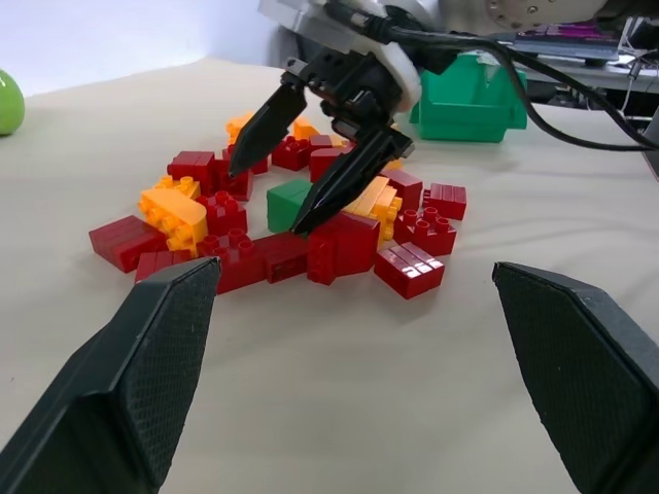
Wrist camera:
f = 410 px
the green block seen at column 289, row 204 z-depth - 27.9 centimetres.
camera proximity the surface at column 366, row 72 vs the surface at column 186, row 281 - The surface at column 186, row 281.
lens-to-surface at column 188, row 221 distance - 25.0 centimetres.
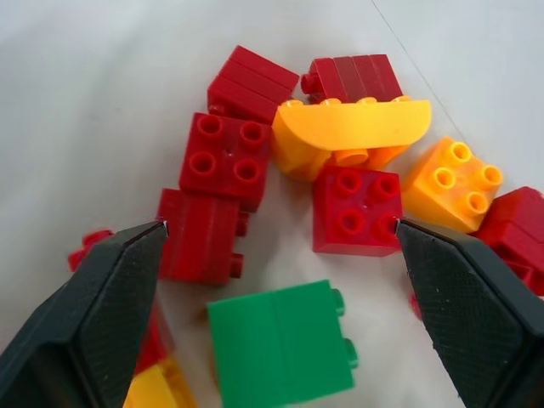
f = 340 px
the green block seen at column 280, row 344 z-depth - 9.8 centimetres.
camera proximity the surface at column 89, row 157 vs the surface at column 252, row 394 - The surface at column 252, row 394.
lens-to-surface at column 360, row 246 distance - 12.5 centimetres.
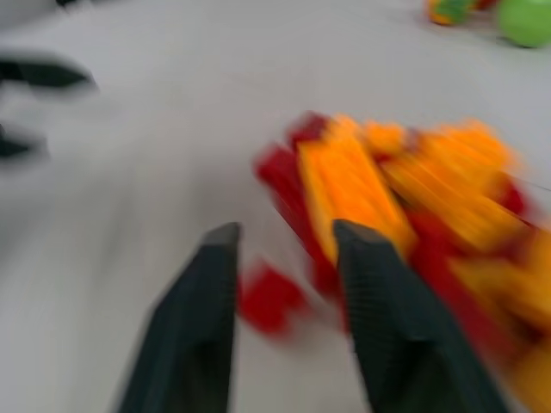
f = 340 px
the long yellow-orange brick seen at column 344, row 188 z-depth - 18.6 centimetres.
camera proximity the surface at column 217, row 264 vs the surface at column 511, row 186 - The surface at column 217, row 264.
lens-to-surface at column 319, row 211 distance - 18.5 centimetres.
